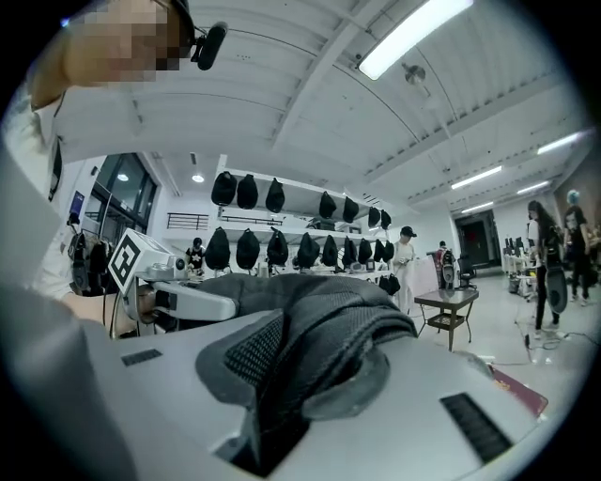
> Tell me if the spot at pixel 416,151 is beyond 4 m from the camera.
Nope.
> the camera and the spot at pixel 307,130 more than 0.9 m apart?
Yep.
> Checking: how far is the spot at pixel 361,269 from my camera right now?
~1.66 m.
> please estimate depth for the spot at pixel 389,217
~1.65 m.
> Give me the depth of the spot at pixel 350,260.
~1.23 m.
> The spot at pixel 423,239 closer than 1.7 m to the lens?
Nope.
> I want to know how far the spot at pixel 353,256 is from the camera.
~1.24 m.
